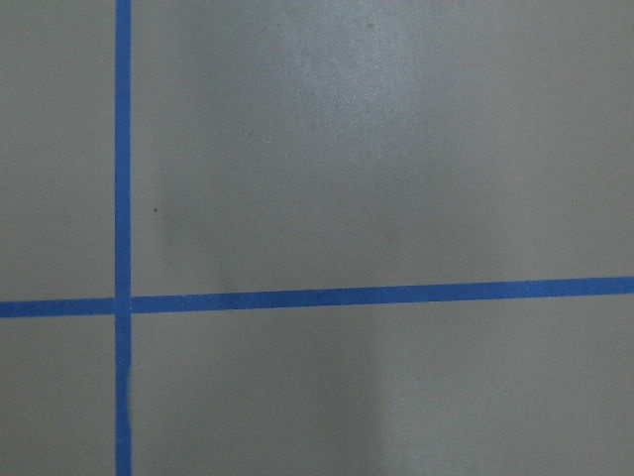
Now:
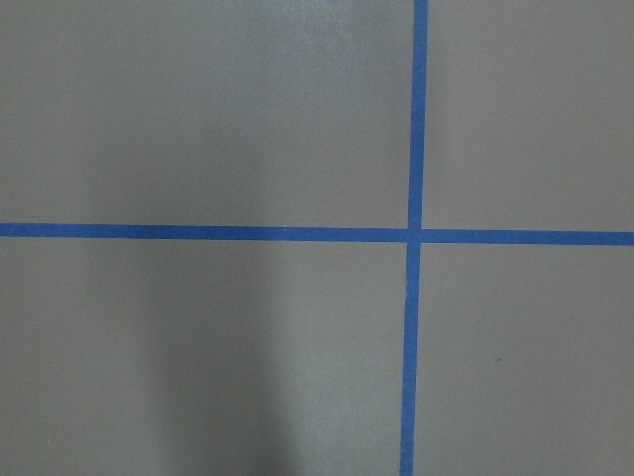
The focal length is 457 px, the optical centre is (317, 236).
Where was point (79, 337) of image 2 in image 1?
[385, 428]
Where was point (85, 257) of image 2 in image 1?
[389, 326]
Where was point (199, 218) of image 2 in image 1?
[526, 271]
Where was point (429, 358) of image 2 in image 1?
out of view
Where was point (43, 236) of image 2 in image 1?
[336, 304]
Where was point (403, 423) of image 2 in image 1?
out of view
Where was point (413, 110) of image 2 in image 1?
out of view
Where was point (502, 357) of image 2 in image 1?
out of view
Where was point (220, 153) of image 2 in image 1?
[545, 191]
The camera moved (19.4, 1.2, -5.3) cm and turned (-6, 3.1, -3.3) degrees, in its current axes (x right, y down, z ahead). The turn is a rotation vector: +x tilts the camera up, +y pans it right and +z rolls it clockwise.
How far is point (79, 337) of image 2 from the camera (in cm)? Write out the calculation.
In image 1: (385, 428)
Lens distortion: small
With the camera's turn undone = (385, 428) rotated by (6, -3.1, 3.3) degrees = (349, 376)
Disparity in x = 349 - 79 = 270 px
Pixels from centre = 349 - 317 = 32 px
Depth = (focal length * move right - pixels from centre * move ahead) / disparity = (457 * 19.4 - 32 * (-5.3)) / 270 = (8865.8 - (-169.6)) / 270 = 9035.4 / 270 = 33.5 cm
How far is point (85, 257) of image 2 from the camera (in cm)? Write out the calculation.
In image 1: (389, 326)
Lens distortion: small
With the camera's turn undone = (389, 326) rotated by (6, -3.1, 3.3) degrees = (359, 280)
Disparity in x = 359 - 85 = 274 px
Pixels from centre = 359 - 317 = 42 px
Depth = (focal length * move right - pixels from centre * move ahead) / disparity = (457 * 19.4 - 42 * (-5.3)) / 274 = (8865.8 - (-222.6)) / 274 = 9088.4 / 274 = 33.2 cm
